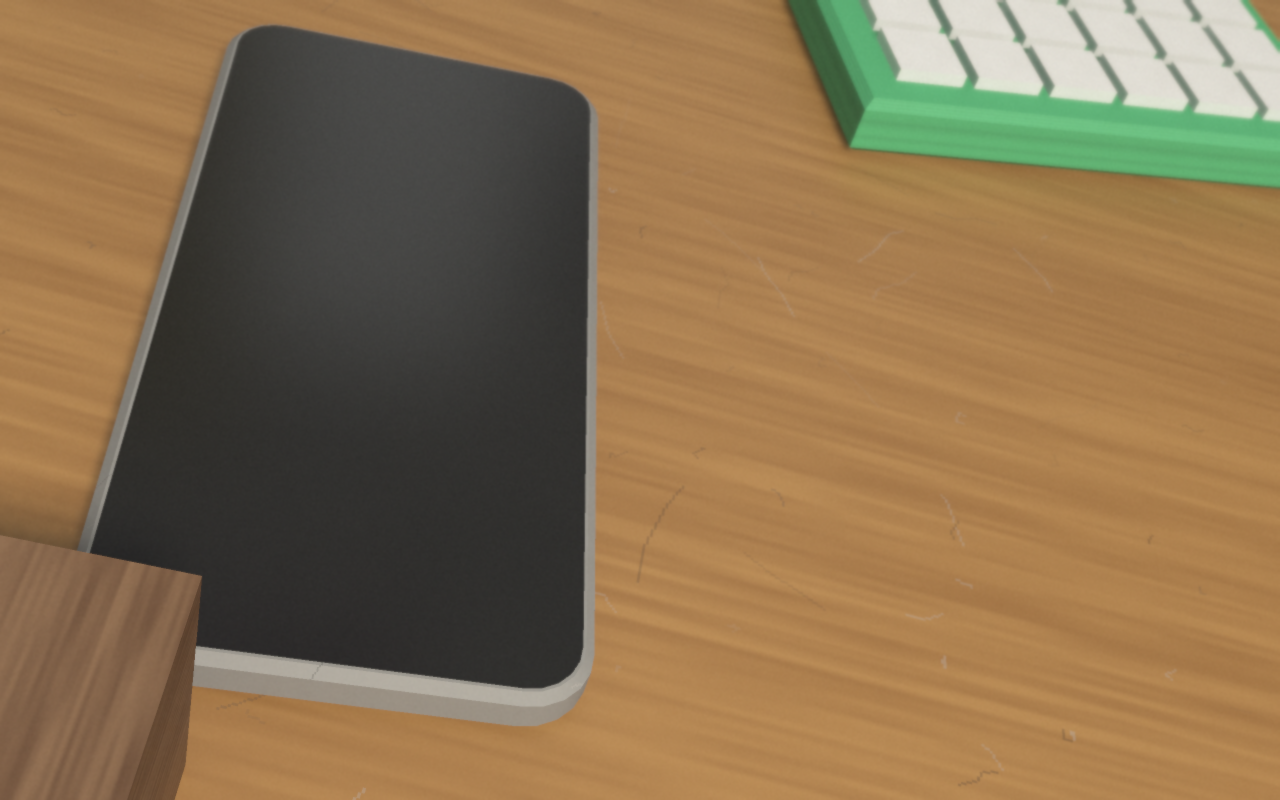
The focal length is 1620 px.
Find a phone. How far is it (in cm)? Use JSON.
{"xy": [374, 384], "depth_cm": 25.9}
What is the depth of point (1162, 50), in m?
0.388
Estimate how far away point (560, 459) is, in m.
0.258
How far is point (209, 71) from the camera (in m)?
0.319
